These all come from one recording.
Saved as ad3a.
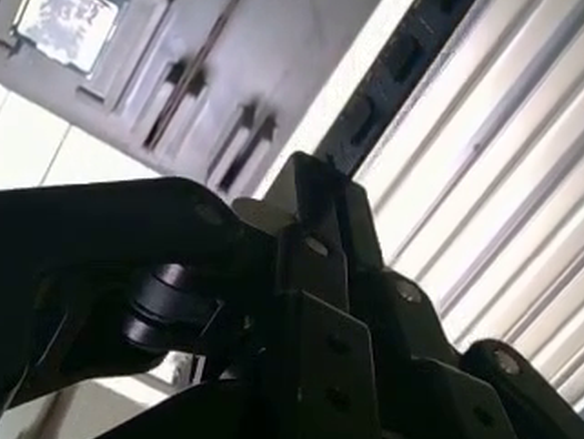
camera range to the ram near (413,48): 14.5 centimetres
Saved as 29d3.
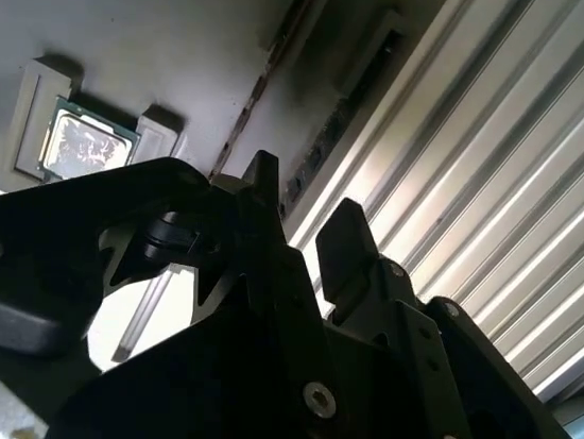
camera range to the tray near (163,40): 17.0 centimetres
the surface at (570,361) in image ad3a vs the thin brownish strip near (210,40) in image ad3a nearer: The thin brownish strip near (210,40) in image ad3a
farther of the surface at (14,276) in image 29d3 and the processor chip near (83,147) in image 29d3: The processor chip near (83,147) in image 29d3
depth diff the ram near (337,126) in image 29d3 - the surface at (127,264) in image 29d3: 8.7 centimetres
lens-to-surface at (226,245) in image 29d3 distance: 10.7 centimetres
